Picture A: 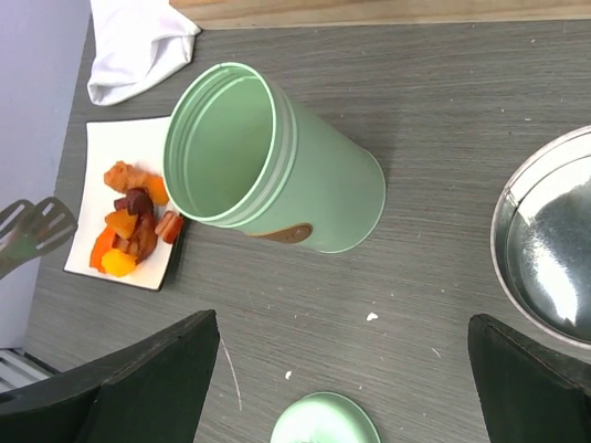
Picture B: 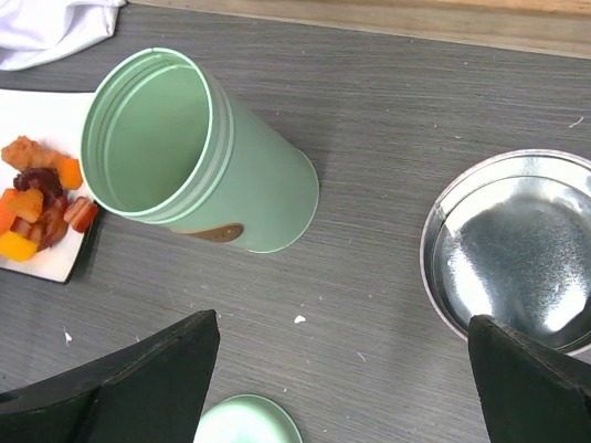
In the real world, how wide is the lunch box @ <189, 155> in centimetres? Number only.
9.4
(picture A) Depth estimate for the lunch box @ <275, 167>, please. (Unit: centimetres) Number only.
26.4
